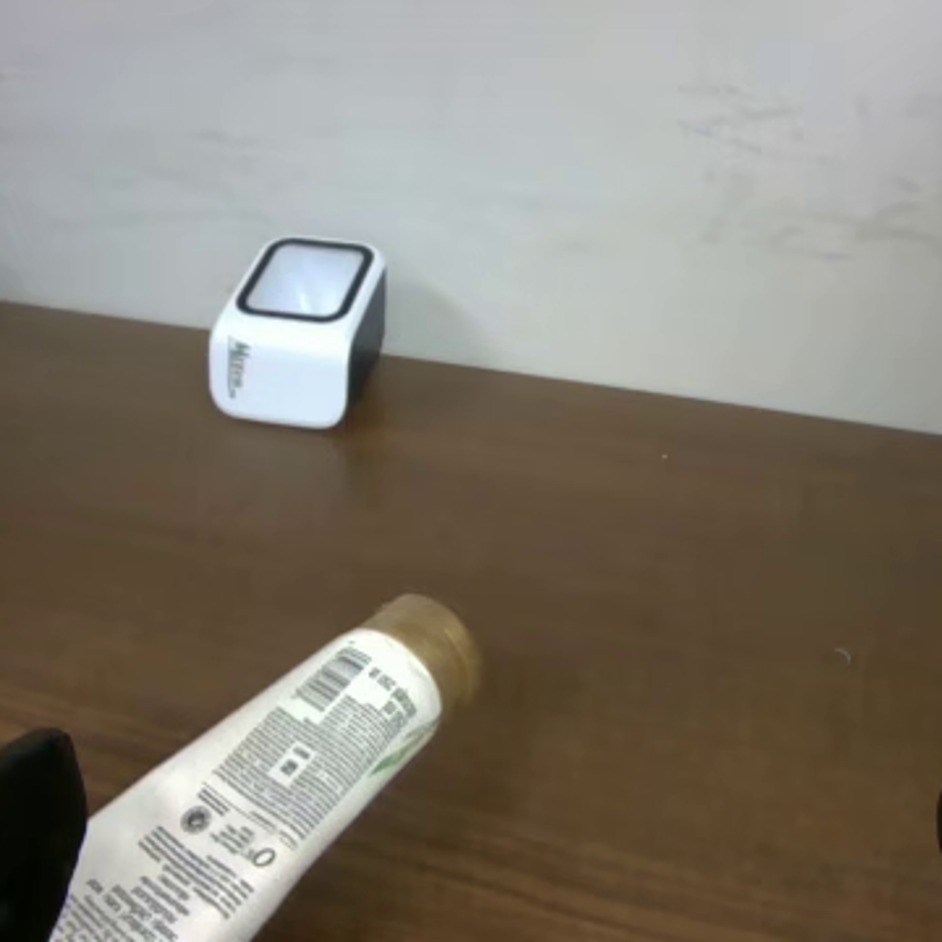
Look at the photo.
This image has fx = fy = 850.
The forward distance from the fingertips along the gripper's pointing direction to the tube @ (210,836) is 102 millimetres.
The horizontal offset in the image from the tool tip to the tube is 83 millimetres left.
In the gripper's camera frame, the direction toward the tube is down.
